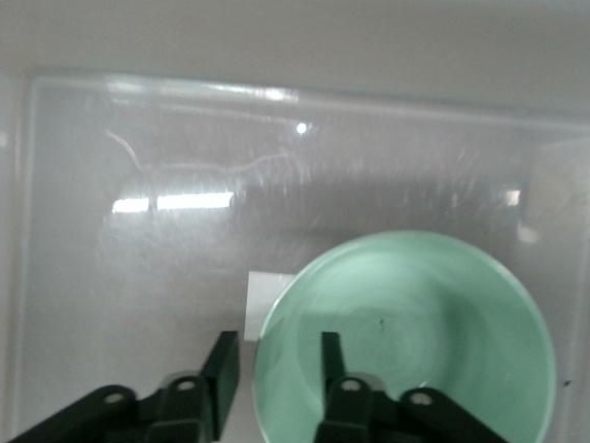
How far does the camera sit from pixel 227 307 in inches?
8.19

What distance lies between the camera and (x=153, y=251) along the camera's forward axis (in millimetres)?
208

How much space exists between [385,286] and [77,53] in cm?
18.8

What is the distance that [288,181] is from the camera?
205mm

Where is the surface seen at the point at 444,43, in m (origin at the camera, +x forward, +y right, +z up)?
(0.146, 0.056, 0.066)

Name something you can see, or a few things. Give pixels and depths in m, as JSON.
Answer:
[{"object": "bowl", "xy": [414, 349], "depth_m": 0.204}]

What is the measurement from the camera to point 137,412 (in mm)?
112

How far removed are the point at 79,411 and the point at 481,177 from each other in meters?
0.194

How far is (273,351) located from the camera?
189 mm

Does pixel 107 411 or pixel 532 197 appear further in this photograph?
pixel 532 197

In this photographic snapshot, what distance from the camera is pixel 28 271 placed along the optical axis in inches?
8.27

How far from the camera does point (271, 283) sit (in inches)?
8.17

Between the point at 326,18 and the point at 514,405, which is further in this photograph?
the point at 514,405

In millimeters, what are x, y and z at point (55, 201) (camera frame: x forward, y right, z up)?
(209, -125, 10)

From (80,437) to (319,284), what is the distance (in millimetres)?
126

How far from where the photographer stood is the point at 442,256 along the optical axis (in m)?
0.188

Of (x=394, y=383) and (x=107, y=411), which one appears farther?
(x=394, y=383)

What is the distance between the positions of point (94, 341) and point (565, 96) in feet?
0.866
